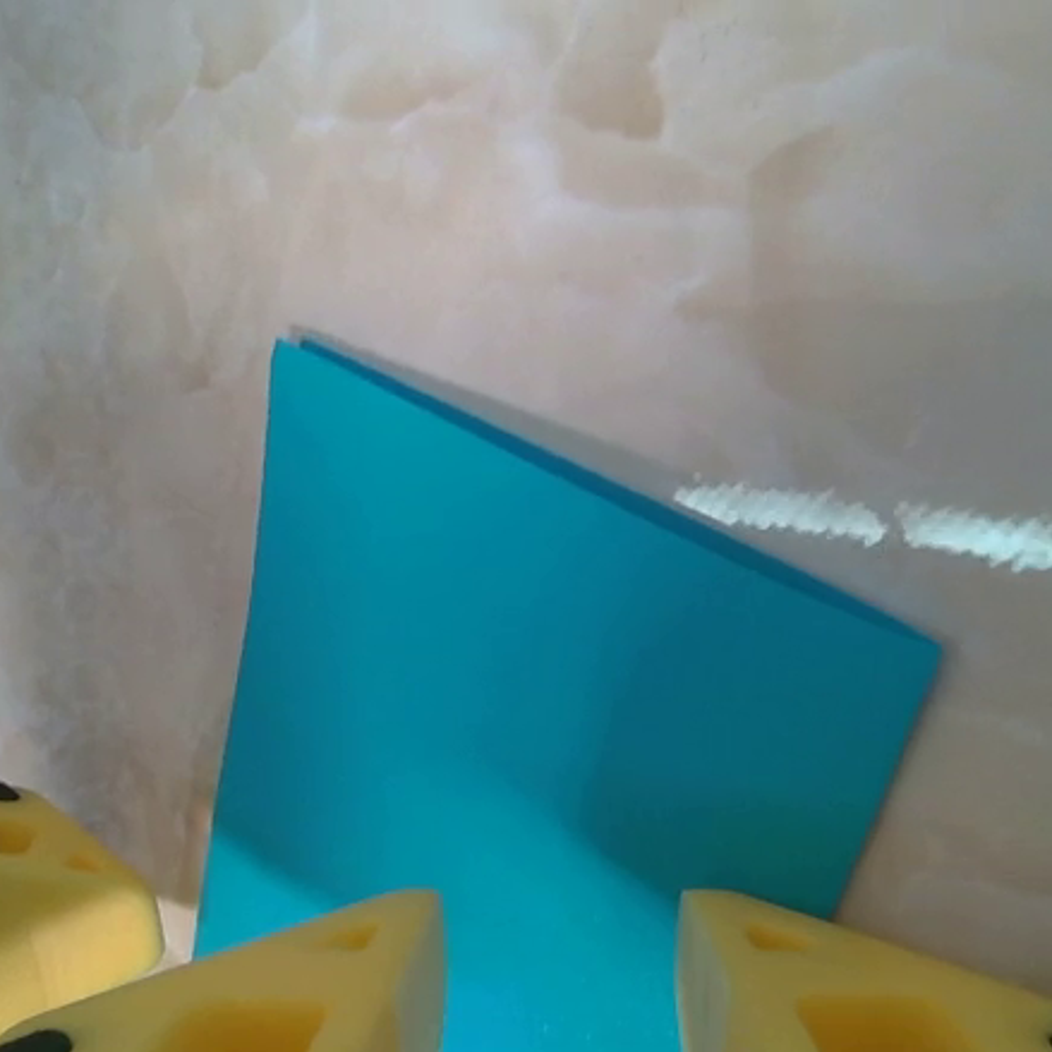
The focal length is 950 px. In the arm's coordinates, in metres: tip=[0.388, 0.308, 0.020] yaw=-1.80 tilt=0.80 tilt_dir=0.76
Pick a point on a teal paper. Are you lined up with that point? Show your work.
Teal paper: at (535, 698)
Spot straight below the gripper: (625, 904)
Offset right in the image ≈ -0.011 m
Offset up in the image ≈ 0.021 m
Image right, in the arm's axes = (cos(yaw), sin(yaw)) = (cos(-1.80), sin(-1.80)) = (-0.227, -0.974)
Image up, in the arm's axes = (-sin(yaw), cos(yaw)) = (0.974, -0.227)
Move = offset right * image right + offset up * image up = -0.011 * (-0.227, -0.974) + 0.021 * (0.974, -0.227) = (0.023, 0.006) m
Goal = tip + move = (0.388, 0.308) + (0.023, 0.006) = (0.411, 0.314) m
Distance to move = sqrt(0.023^2 + 0.006^2) = 0.024 m
Lined up (within 0.02 m)? 0.024 >= 0.02, so no
